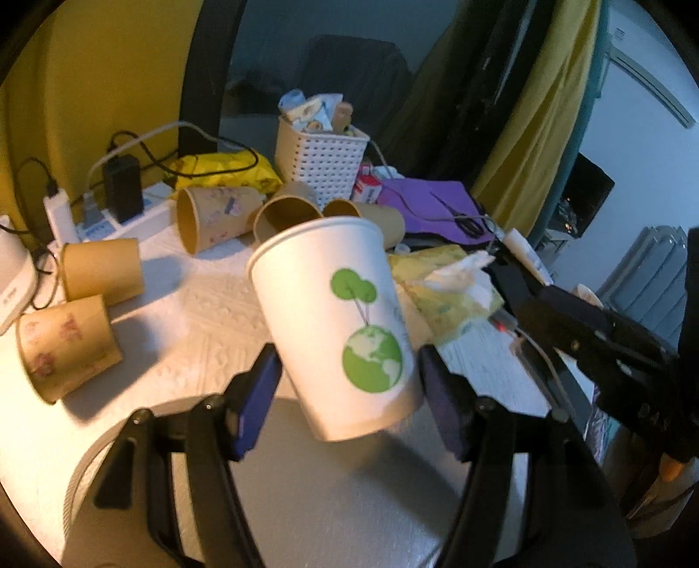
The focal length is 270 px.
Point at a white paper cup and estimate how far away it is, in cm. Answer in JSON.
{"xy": [321, 278], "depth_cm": 10.0}
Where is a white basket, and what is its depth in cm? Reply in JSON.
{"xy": [321, 160], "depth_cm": 30.4}
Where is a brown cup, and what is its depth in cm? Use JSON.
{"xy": [117, 263], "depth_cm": 15.6}
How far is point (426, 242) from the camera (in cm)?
34.5
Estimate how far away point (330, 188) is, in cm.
34.2
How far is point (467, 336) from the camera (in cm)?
27.5
